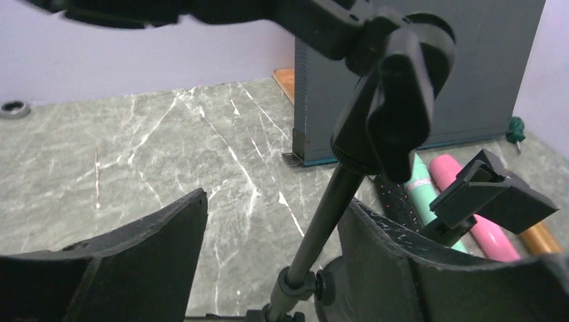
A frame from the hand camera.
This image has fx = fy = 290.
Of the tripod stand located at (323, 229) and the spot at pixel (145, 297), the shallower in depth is the spot at pixel (145, 297).
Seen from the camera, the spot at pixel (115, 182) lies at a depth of 38.0 centimeters.
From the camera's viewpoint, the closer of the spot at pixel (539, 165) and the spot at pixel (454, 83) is the spot at pixel (454, 83).
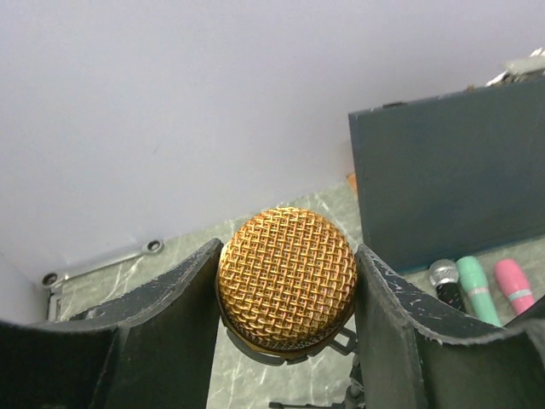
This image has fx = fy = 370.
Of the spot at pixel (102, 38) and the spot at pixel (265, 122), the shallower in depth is the spot at pixel (102, 38).
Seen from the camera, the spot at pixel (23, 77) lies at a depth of 51.0 centimeters.
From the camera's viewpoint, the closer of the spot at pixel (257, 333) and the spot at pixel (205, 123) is the spot at pixel (257, 333).
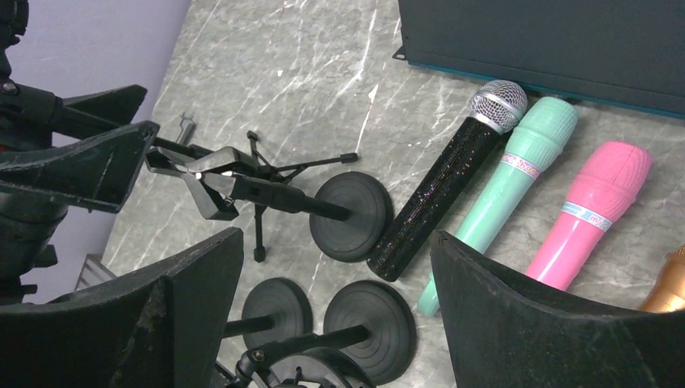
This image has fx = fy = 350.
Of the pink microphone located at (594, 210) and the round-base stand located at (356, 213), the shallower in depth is the pink microphone.
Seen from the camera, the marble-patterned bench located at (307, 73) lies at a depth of 51.7 centimeters.
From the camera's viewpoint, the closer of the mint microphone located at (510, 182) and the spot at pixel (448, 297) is the spot at pixel (448, 297).
